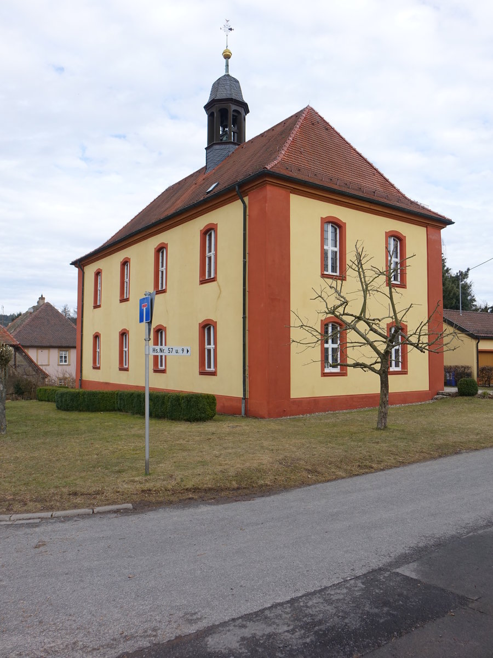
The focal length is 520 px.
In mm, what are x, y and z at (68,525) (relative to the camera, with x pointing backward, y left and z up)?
(-5766, 1959, -2158)

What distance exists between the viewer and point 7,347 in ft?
43.3

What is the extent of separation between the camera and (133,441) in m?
11.1

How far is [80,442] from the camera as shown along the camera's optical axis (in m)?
11.2

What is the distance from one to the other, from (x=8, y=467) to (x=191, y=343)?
440 inches

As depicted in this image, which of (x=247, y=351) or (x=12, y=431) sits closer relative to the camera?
(x=12, y=431)

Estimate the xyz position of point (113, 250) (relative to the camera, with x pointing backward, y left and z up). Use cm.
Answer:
(-2639, 673, 394)

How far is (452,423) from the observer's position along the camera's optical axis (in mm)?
13820

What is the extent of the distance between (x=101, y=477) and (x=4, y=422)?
597cm

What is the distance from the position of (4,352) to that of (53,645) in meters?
10.9

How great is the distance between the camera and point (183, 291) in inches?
793

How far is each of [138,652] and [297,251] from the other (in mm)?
14173

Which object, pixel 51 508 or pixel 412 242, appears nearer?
pixel 51 508

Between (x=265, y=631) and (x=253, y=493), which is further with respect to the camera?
(x=253, y=493)

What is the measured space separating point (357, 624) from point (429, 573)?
1121mm

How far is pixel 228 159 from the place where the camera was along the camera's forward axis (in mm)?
22750

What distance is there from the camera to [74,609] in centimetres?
368

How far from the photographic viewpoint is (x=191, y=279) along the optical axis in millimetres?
19656

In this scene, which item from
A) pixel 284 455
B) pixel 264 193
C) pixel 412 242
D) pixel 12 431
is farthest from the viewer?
pixel 412 242

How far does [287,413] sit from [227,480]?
8.14 meters

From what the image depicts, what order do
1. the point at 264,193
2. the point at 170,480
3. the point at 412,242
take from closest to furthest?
the point at 170,480 → the point at 264,193 → the point at 412,242

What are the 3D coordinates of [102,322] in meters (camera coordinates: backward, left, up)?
(-27.44, 7.57, 0.36)

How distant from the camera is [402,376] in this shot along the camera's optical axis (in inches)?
760
